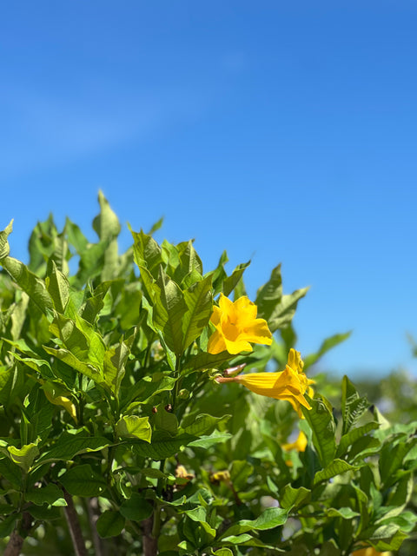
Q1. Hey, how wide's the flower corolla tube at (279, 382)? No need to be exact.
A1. I'd estimate 4 cm.

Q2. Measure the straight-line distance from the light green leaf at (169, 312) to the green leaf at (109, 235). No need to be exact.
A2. Looks like 27 cm.

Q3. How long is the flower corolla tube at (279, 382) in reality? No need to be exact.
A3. Around 7 cm, longest side.

